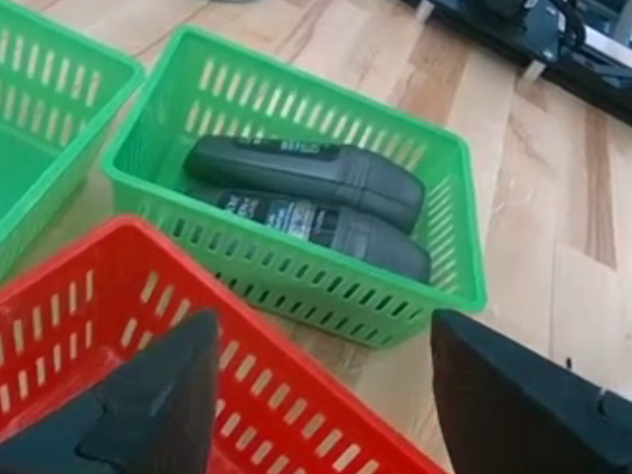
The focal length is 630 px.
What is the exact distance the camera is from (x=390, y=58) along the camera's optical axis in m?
0.469

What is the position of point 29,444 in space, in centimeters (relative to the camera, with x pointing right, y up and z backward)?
(-2.8, -2.0, -5.9)

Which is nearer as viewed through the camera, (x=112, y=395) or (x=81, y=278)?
(x=112, y=395)

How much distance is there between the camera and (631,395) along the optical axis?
0.329 meters

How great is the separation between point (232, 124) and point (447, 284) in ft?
0.435

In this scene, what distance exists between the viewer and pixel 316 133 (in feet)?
1.024

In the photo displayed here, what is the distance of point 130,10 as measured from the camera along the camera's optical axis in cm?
38.2

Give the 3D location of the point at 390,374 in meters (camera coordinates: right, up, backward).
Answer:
(0.032, -0.060, -0.277)

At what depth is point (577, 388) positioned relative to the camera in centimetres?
7.8

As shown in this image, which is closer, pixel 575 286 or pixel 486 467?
pixel 486 467

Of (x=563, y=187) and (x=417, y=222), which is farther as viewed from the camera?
(x=563, y=187)

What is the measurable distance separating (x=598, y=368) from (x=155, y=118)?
0.255 m

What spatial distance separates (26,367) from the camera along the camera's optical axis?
0.193 meters

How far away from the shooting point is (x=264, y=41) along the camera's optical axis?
1.376 feet

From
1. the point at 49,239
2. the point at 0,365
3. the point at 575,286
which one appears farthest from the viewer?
the point at 575,286

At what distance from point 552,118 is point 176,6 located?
1.000ft

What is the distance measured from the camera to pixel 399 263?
0.852ft

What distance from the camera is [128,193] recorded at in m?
0.218

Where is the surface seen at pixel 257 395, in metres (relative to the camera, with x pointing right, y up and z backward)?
(-0.020, -0.052, -0.206)

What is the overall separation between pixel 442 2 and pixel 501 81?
0.083m

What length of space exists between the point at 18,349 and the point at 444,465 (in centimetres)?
17.0

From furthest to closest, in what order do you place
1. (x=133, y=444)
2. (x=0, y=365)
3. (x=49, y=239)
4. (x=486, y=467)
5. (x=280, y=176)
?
1. (x=280, y=176)
2. (x=49, y=239)
3. (x=0, y=365)
4. (x=486, y=467)
5. (x=133, y=444)

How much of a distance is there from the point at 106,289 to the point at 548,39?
0.474 m
